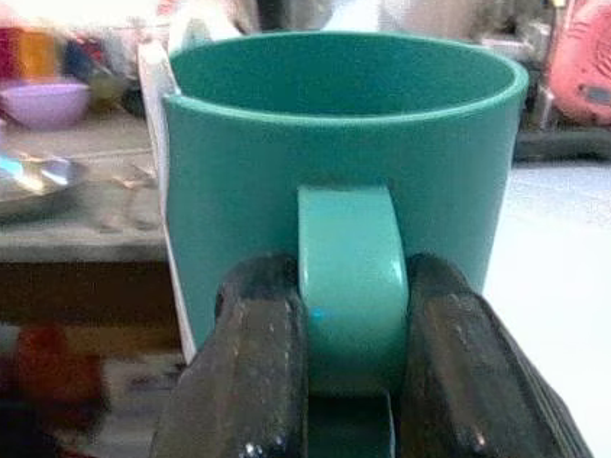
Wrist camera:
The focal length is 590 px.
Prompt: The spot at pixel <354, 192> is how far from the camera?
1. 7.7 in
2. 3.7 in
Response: 2. 3.7 in

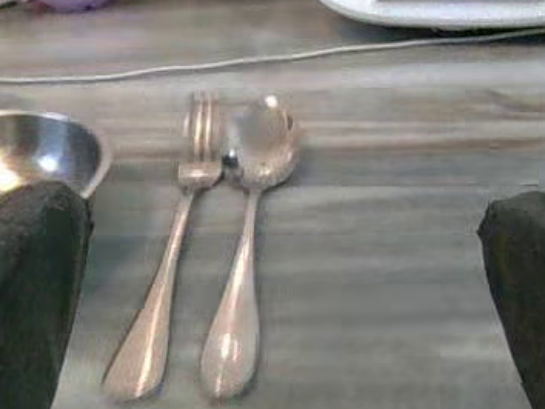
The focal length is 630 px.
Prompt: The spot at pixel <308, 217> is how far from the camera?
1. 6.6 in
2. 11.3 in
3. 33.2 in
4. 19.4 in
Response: 2. 11.3 in

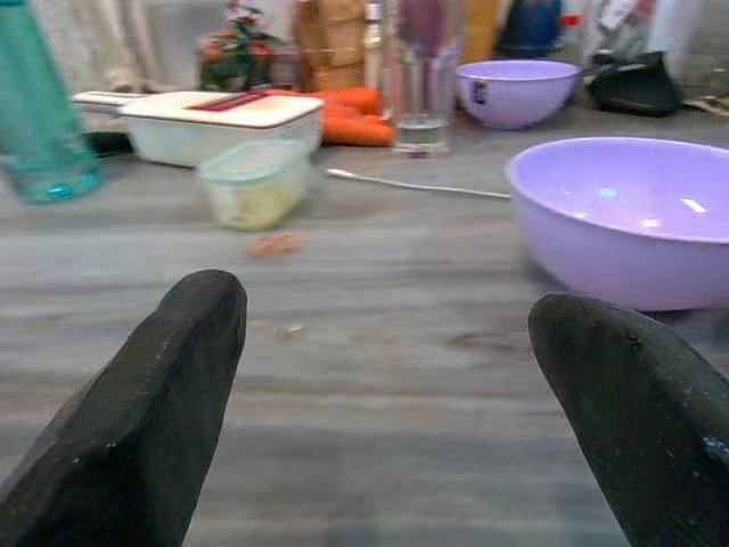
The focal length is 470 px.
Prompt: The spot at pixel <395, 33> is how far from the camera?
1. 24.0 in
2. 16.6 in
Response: 2. 16.6 in

